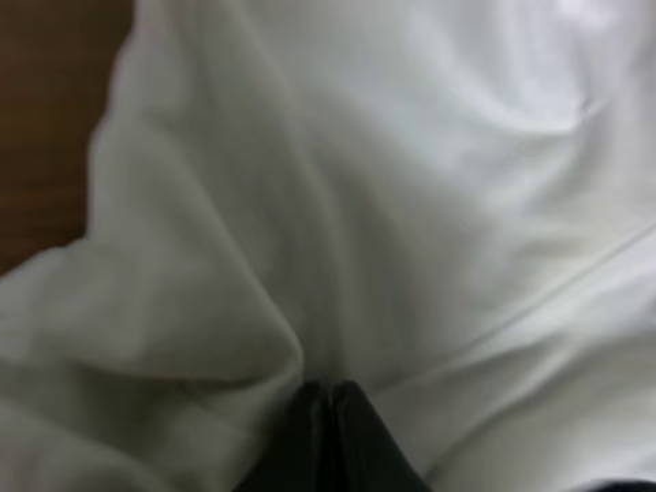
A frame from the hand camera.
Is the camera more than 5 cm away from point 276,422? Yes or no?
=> Yes
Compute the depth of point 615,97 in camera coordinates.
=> About 12.2 cm
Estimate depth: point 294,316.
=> About 10.6 cm
